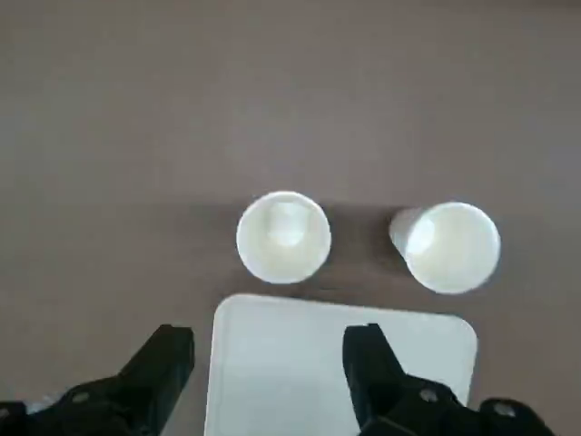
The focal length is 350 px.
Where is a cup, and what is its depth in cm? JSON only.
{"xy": [283, 232], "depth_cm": 39.9}
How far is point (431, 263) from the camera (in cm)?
36.1
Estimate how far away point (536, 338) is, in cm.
41.1
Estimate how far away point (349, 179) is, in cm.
39.5
